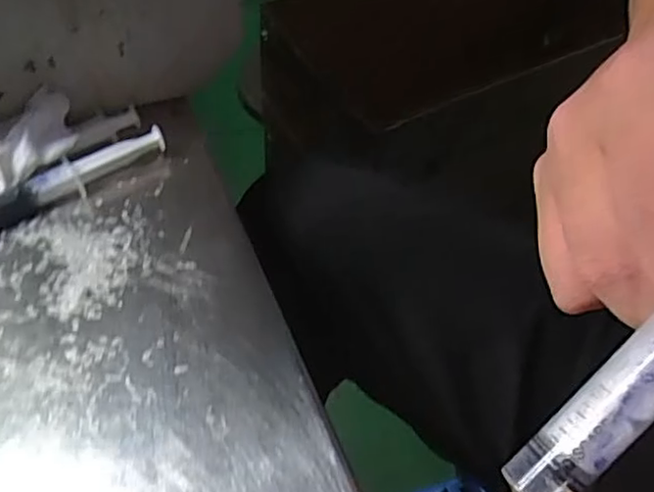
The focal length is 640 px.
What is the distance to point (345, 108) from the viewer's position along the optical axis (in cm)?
122.4

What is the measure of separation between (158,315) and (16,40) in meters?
0.19

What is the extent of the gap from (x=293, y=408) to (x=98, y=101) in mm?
248

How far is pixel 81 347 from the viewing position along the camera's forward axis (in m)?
0.32

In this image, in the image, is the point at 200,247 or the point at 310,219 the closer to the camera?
the point at 200,247

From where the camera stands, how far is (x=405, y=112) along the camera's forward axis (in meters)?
1.29

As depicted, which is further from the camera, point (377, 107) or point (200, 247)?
point (377, 107)

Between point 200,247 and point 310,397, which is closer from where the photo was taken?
point 310,397

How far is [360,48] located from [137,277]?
0.91 metres

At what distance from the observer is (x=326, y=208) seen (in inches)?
18.78

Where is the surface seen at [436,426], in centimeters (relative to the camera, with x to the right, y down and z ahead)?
(8.2, 13.7, 48.8)

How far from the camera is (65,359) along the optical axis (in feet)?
1.04

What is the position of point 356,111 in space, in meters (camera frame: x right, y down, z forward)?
(0.055, -0.260, 1.244)

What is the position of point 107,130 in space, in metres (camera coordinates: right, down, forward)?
(-0.144, -0.075, 0.408)

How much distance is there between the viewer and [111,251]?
0.36 meters

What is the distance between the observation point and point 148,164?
41.7 cm

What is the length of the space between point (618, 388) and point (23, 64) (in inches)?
14.50

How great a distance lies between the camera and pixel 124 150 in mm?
390

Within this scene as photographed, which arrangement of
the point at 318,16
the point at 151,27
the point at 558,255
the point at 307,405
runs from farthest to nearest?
1. the point at 318,16
2. the point at 151,27
3. the point at 307,405
4. the point at 558,255

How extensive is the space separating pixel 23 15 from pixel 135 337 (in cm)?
20.0

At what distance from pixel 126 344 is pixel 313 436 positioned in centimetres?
10.7

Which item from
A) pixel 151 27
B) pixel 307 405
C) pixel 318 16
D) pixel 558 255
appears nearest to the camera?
pixel 558 255

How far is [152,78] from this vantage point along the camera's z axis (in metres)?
0.42
